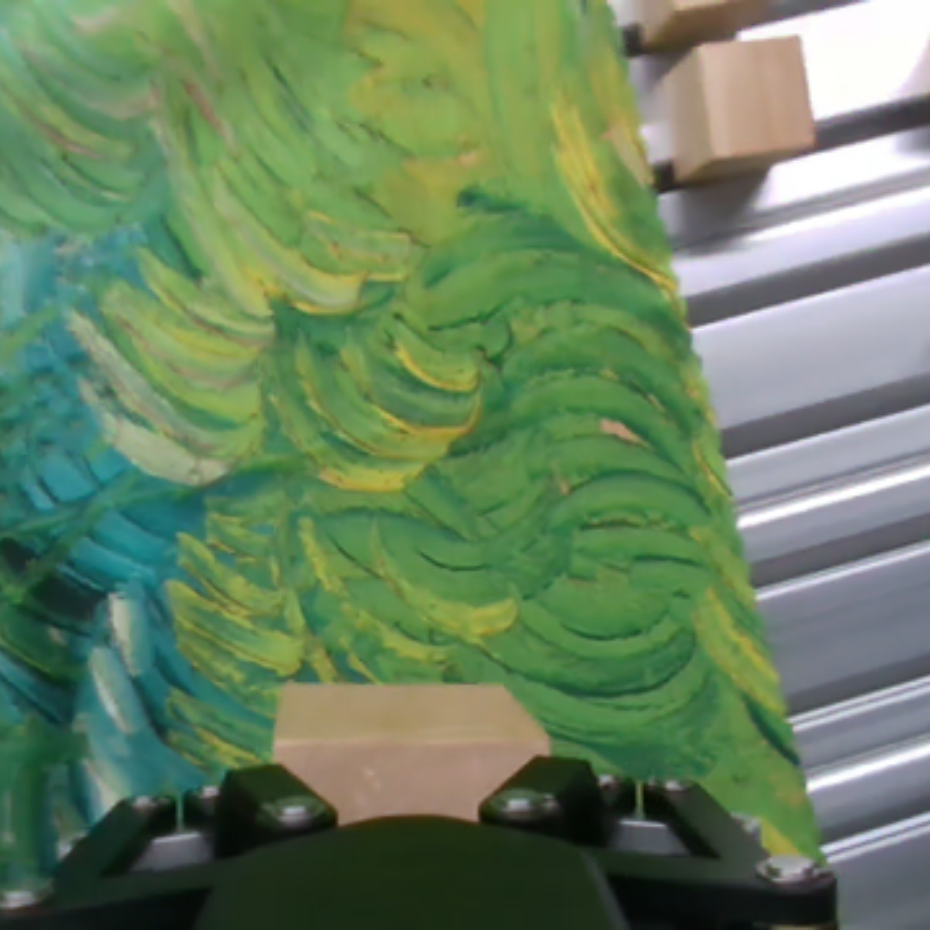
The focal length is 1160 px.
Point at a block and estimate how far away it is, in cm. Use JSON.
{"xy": [734, 91], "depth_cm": 31.4}
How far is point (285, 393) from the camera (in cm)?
32.8
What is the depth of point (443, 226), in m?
0.333
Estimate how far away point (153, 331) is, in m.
0.325
